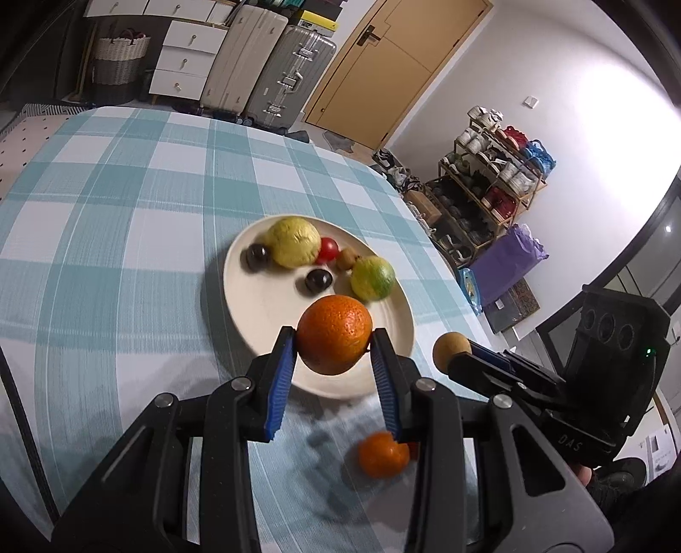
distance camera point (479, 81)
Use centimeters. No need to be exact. around 162 cm
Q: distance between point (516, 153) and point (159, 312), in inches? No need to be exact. around 72 in
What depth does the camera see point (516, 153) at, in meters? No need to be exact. around 1.23 m
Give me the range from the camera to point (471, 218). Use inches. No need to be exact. around 62 in
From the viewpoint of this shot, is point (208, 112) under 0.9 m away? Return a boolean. false
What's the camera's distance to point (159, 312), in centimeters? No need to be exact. around 17 cm
